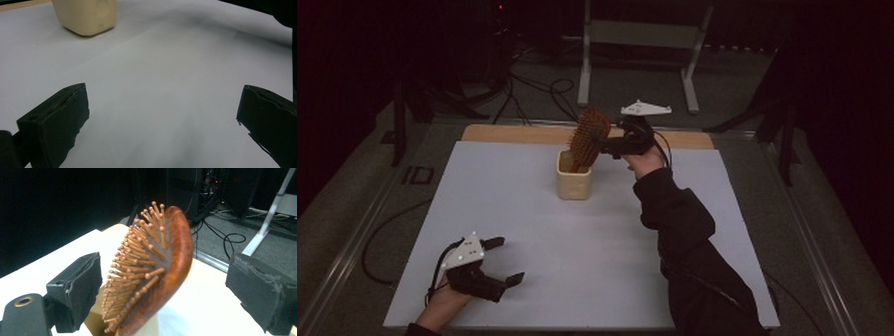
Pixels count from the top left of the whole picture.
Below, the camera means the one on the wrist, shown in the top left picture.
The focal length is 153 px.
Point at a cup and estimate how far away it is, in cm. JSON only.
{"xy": [86, 16], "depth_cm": 23.1}
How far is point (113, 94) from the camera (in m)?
0.177
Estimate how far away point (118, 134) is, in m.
0.144
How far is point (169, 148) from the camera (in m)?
0.140
